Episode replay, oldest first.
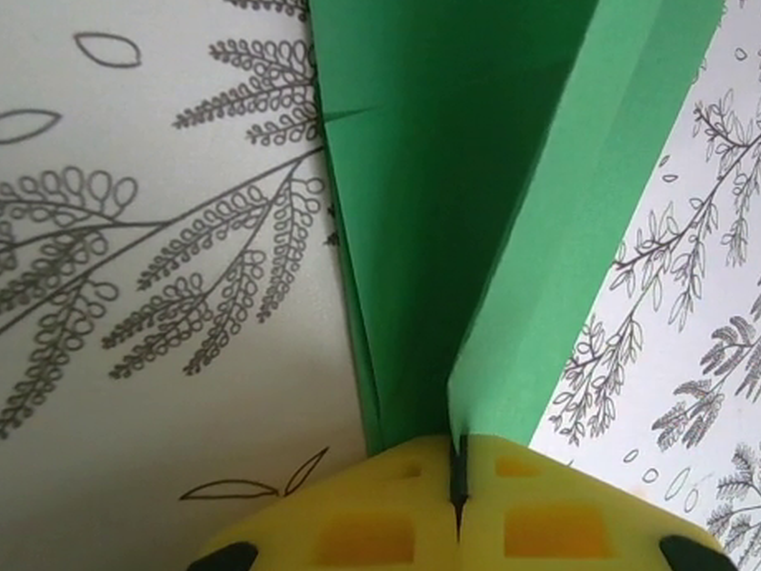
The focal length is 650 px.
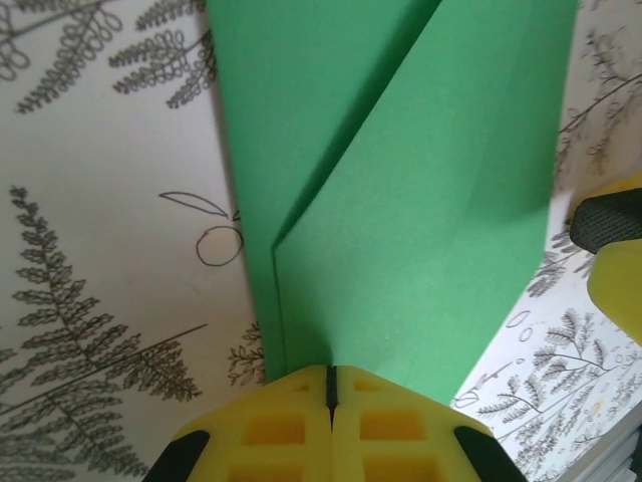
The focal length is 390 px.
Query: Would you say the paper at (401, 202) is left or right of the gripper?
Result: right
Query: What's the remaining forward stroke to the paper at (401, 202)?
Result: 13 millimeters
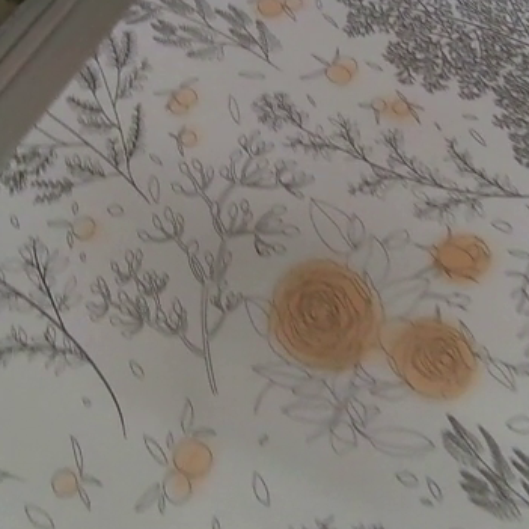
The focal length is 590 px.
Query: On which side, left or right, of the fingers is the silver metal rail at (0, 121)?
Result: left
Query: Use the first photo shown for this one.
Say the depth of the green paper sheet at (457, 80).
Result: 82 millimeters
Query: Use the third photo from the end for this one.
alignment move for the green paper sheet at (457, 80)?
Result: 0 millimeters left, 53 millimeters up
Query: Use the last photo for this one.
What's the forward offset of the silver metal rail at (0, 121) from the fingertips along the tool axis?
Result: 175 millimeters
